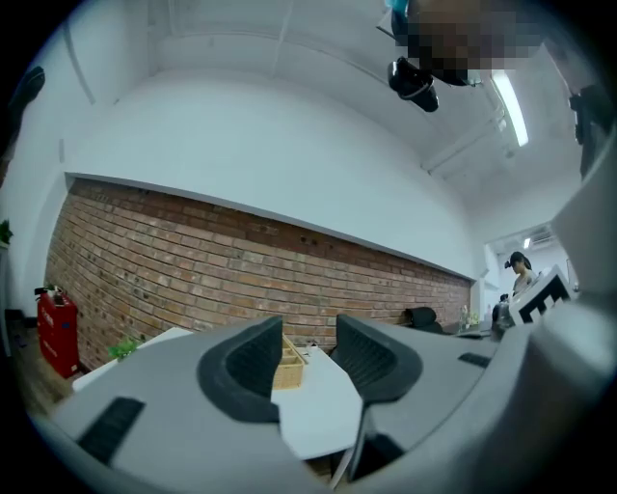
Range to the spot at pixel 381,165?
113.0 cm.
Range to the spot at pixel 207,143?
64.4 cm.
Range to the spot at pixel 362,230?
86.5 cm.
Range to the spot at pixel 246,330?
8.1 cm.
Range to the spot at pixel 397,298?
102.5 cm.
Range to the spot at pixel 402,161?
132.7 cm.
